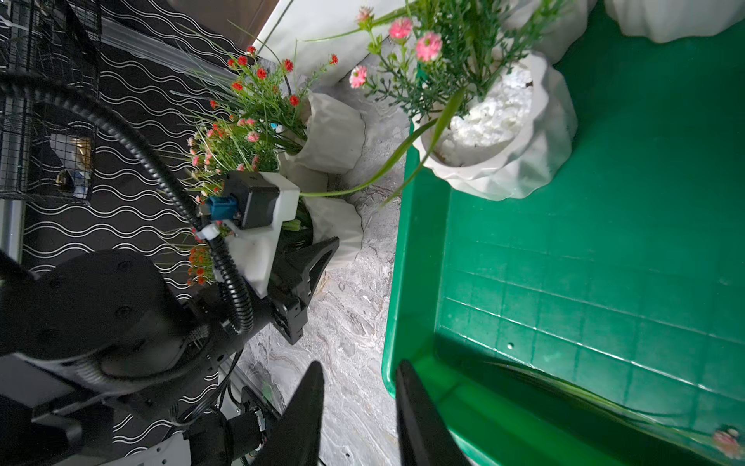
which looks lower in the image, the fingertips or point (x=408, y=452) Point (x=408, y=452).
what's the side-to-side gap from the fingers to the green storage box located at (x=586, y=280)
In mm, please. Right: 153 mm.
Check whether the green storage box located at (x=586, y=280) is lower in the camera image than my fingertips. No.
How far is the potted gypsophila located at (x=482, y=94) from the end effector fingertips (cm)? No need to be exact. About 17 cm.
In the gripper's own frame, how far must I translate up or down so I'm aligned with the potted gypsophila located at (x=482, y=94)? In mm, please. Up: 85 mm.
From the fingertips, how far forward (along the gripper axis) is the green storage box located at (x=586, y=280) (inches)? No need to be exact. About 3 in.
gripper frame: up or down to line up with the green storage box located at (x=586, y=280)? Down.
